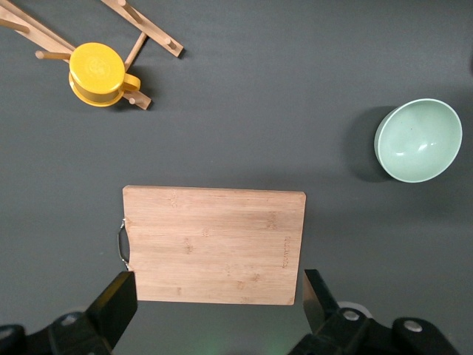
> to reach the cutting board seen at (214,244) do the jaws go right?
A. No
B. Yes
A. No
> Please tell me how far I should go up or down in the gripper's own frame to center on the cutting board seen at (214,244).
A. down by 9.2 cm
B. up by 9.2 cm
A. down by 9.2 cm
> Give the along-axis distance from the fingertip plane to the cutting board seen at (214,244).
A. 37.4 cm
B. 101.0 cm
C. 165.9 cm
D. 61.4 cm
A. 37.4 cm
